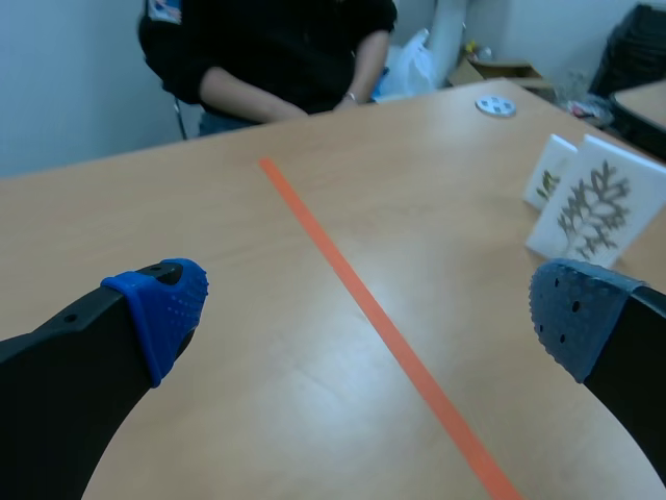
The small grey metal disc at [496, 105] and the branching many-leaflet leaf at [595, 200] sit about 16.1 in from each other.
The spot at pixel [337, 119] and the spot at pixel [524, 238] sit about 14.3 in from each other.
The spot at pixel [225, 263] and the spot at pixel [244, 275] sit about 1.1 in from each other.
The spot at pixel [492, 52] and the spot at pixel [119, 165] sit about 84.8 in from each other.
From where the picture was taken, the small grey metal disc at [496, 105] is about 30.1 in away.
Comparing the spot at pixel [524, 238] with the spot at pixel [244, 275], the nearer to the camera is the spot at pixel [244, 275].
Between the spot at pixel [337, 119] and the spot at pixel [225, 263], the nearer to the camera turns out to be the spot at pixel [225, 263].
